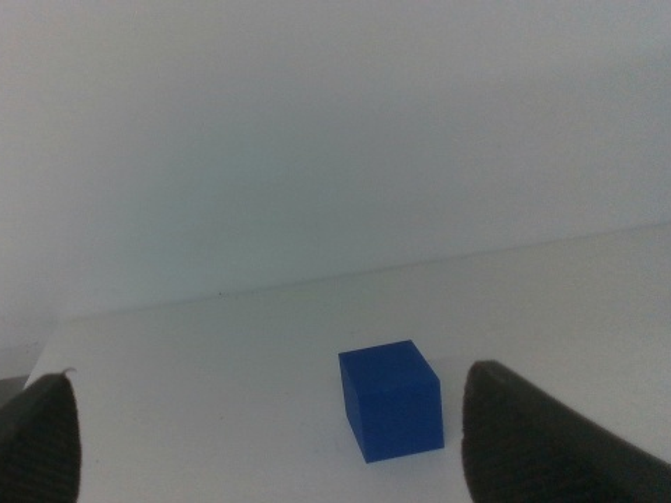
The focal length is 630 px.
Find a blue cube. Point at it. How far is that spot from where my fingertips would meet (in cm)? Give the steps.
Where the fingertips would meet: pixel (270, 416), depth: about 11.9 cm
Blue cube: pixel (392, 383), depth: about 37.7 cm
Ahead = object depth - fingertip depth = 37.7 - 11.9 = 25.8 cm
Right of the fingertips: about 8.1 cm
Down from the fingertips: about 4.7 cm
Total distance = sqrt(ahead^2 + right^2 + down^2) = sqrt(25.8^2 + 8.1^2 + 4.7^2) = 27.4 cm
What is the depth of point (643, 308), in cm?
50.5
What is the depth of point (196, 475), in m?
0.411
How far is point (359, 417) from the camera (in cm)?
37.8
